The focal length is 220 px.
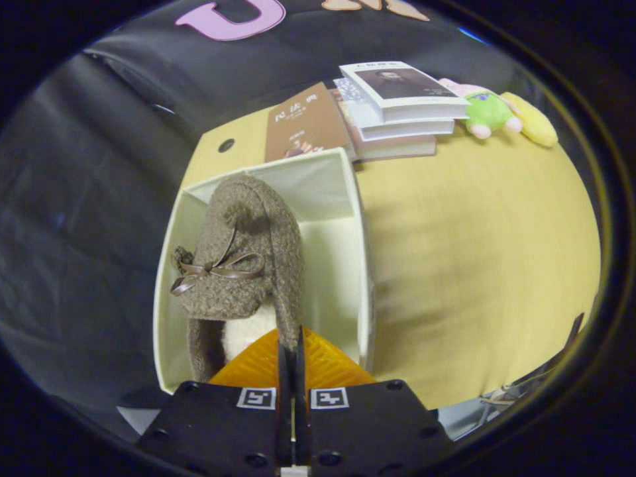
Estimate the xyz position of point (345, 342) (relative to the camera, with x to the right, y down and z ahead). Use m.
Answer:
(0.037, 0.146, 0.238)

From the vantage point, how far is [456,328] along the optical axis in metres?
0.21

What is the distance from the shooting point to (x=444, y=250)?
0.852ft

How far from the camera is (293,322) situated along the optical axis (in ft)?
0.39

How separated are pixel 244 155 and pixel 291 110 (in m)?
0.17

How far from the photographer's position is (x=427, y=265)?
0.26 meters

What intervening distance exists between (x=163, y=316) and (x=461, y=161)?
0.50 m

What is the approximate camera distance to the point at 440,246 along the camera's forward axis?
0.864 feet

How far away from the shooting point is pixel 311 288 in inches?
10.90

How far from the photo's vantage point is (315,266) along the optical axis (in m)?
0.29

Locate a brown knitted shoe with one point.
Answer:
[244, 258]

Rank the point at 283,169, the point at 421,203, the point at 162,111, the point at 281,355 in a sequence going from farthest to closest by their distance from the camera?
the point at 162,111, the point at 421,203, the point at 283,169, the point at 281,355

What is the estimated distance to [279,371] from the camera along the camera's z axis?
3.34 inches

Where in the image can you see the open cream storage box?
(360,265)

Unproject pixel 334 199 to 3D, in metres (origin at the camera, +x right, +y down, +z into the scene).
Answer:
(0.020, -0.051, 0.243)

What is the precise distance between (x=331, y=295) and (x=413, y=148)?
0.984 ft

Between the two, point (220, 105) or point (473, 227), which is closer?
point (473, 227)

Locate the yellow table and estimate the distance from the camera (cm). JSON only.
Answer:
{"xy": [475, 265], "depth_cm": 23.7}

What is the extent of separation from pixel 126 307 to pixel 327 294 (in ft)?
1.92

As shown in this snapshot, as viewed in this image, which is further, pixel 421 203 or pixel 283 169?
pixel 421 203

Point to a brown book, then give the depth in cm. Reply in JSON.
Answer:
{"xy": [303, 122], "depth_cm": 35.2}
